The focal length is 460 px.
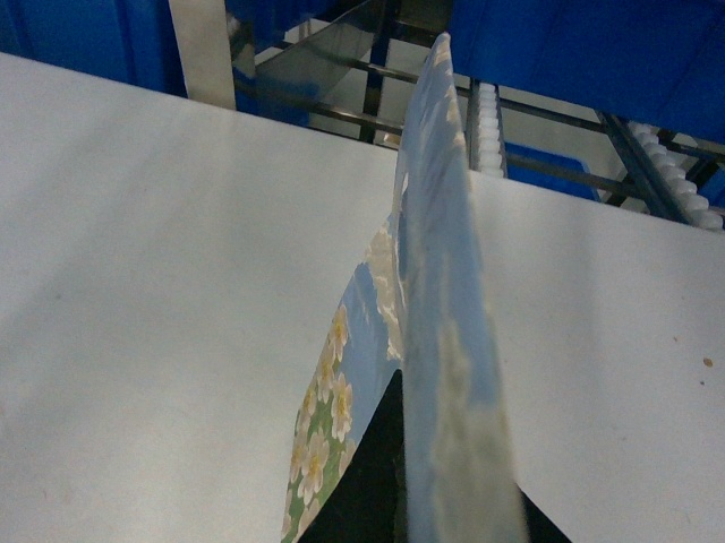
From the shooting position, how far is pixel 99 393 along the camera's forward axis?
0.629 ft

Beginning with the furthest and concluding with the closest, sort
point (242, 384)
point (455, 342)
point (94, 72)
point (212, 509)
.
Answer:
point (94, 72), point (242, 384), point (212, 509), point (455, 342)

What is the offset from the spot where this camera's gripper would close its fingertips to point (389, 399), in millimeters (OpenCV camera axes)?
(-4, 0, -14)

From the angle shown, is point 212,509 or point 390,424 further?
point 212,509

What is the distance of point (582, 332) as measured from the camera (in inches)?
9.59

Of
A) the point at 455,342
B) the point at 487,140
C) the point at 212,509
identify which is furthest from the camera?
the point at 487,140

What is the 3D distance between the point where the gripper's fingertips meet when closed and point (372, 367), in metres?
0.02

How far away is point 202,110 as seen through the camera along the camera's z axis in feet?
1.02

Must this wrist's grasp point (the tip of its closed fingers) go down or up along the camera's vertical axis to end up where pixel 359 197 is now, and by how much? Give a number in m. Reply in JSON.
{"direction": "up", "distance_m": 0.076}

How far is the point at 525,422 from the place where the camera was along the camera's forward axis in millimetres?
209

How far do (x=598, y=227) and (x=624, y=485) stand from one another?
166mm

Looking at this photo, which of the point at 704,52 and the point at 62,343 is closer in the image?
the point at 62,343

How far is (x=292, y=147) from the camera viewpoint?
300 mm

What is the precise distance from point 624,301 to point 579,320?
0.04 metres

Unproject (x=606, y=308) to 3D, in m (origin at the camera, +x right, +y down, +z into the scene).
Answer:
(0.138, 0.014, 0.256)

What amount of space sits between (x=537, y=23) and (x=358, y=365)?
0.63m

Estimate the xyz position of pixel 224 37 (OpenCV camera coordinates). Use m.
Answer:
(-0.087, -0.154, 0.283)

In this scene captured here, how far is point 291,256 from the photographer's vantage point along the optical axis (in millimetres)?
247

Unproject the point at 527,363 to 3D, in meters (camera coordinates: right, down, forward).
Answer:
(0.082, 0.041, 0.227)

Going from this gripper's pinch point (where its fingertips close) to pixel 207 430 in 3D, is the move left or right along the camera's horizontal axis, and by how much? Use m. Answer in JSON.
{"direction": "left", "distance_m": 0.073}

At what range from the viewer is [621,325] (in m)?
0.25

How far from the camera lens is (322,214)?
10.56 inches

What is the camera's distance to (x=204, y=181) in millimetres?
273

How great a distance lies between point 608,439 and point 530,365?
1.85 inches

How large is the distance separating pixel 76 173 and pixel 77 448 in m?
0.17

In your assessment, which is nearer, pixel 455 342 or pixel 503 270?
pixel 455 342

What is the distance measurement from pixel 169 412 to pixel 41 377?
0.06 metres
